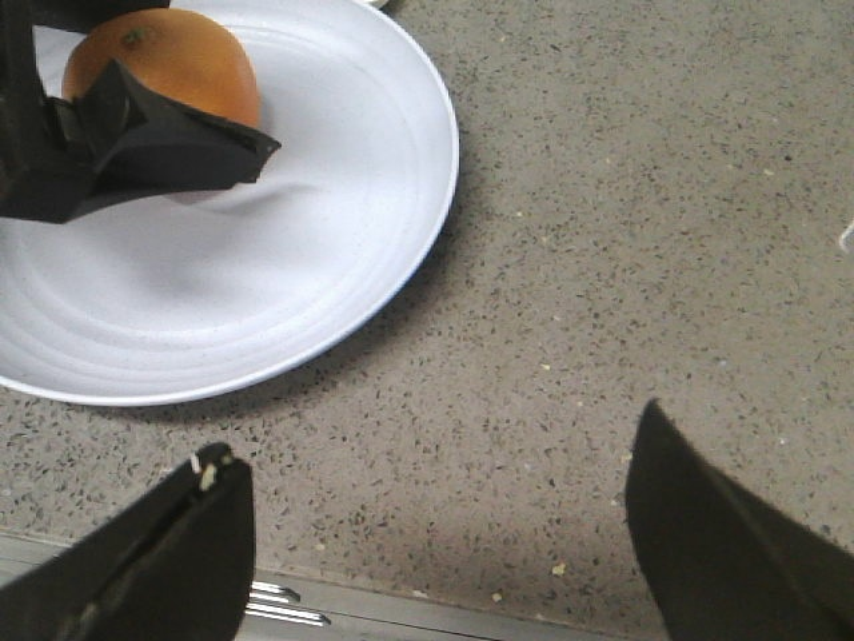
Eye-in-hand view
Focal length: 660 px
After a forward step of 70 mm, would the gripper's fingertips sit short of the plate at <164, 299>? yes
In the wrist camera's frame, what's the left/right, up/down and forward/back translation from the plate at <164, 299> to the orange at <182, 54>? right by 14 mm, up by 91 mm, back by 18 mm
